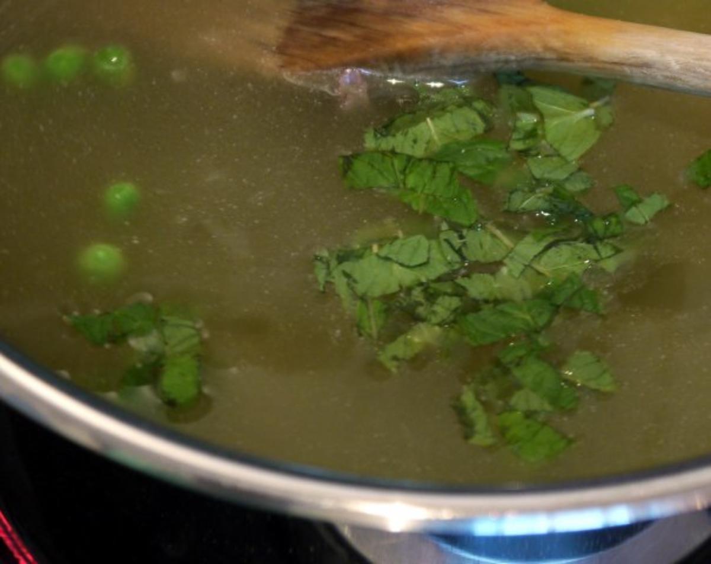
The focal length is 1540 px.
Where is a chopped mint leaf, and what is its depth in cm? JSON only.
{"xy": [412, 183], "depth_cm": 28.9}
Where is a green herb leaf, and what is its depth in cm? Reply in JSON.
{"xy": [427, 131], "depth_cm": 29.3}
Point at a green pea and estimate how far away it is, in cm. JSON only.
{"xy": [102, 262], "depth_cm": 28.2}
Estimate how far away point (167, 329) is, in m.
0.273
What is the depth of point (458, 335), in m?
0.273
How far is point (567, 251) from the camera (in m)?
0.281
